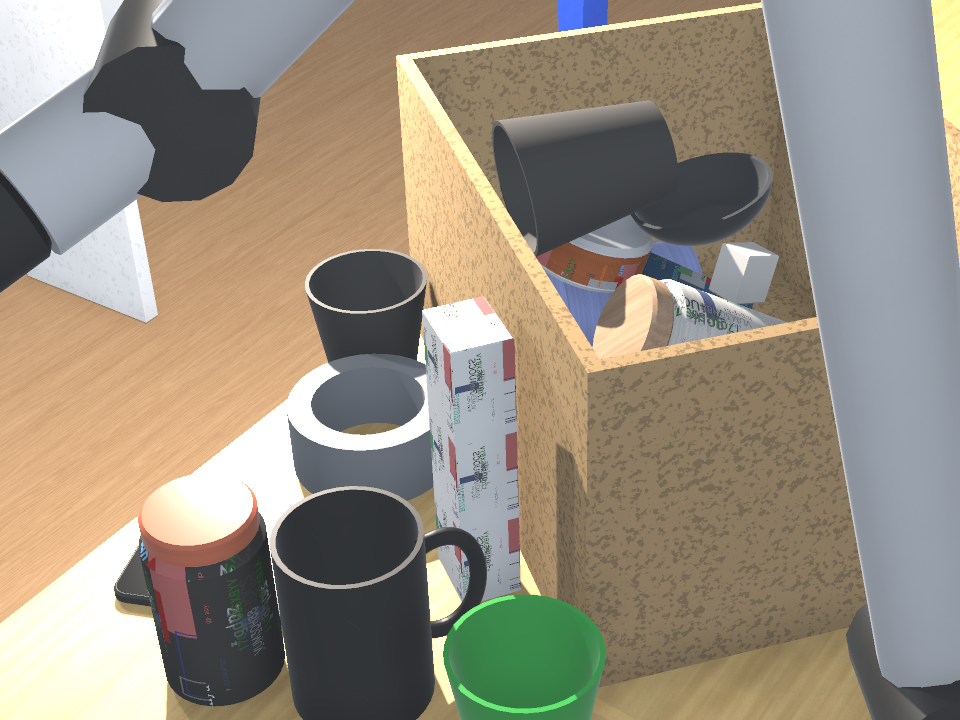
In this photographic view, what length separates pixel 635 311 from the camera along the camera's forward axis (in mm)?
880

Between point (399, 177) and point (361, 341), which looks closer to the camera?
point (361, 341)

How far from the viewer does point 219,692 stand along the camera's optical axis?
83.9cm

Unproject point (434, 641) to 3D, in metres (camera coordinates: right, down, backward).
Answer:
(-0.027, 0.166, -0.889)

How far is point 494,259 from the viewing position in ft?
2.862

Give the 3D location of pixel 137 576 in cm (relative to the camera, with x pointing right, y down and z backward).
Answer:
(-21.1, 13.3, -93.2)

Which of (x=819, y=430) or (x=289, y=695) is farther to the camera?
(x=289, y=695)

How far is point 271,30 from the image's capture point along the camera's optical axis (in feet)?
1.579

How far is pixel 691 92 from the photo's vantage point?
1.117 meters

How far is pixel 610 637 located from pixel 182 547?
239 millimetres

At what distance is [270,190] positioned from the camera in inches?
124.42

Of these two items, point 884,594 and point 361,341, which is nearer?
point 884,594

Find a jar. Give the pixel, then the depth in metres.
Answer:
(211,589), 0.796 metres

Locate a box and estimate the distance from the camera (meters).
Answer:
(474, 439), 0.843 meters

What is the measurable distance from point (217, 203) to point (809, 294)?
213.9 centimetres

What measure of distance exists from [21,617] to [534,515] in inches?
12.51

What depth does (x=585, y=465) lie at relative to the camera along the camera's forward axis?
2.503 feet

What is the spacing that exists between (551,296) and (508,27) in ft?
10.342

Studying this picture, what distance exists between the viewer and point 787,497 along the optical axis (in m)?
0.813
